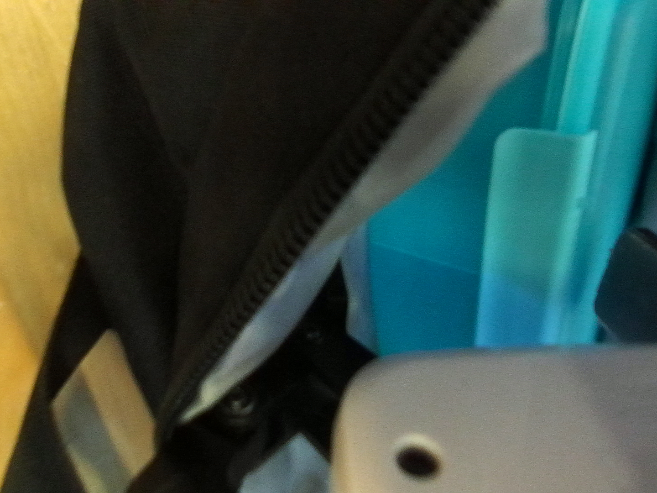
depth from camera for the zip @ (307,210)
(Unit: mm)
Approximately 73 millimeters
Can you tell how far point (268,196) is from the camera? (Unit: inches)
Approximately 3.1 inches
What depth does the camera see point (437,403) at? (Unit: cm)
Approximately 7.3 centimeters
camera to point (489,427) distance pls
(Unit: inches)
Approximately 2.7 inches
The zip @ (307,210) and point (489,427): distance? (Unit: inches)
Approximately 1.6 inches
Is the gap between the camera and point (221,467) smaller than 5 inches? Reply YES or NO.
YES
